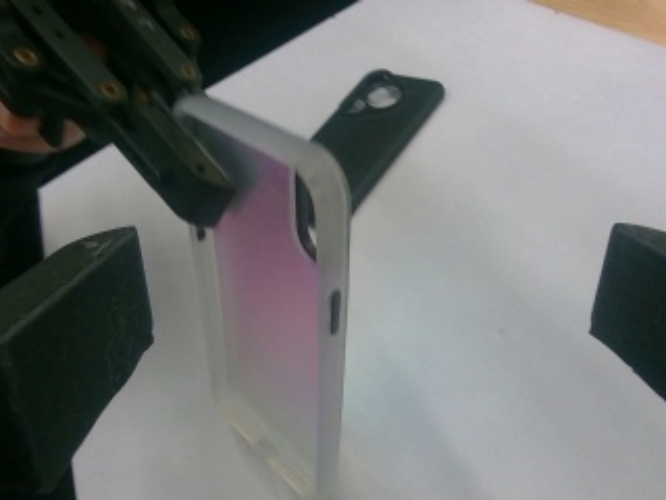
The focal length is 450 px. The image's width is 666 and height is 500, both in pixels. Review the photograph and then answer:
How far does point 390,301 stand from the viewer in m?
0.272

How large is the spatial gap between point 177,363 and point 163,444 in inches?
1.94

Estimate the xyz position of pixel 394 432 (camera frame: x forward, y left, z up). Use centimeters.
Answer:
(22.6, -3.1, -9.1)

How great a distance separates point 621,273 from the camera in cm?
8.2

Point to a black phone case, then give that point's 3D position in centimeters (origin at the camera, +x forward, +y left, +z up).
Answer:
(381, 115), at (36.4, -4.0, 10.8)

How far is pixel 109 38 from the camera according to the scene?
0.167 m

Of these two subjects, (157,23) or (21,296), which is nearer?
(21,296)

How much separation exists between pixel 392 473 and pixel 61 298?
0.633 feet

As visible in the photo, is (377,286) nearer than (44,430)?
No

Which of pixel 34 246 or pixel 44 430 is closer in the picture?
pixel 44 430

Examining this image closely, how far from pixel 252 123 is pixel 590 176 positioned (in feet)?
0.777

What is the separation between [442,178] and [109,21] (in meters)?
0.225

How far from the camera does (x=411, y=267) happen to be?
282 millimetres

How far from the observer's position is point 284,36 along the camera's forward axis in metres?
0.549

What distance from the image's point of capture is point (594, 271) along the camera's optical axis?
245mm

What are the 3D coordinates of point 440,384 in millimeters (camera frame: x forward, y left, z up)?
(233, -56, -69)

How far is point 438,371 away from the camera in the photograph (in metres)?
0.238

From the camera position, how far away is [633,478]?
18.6 cm
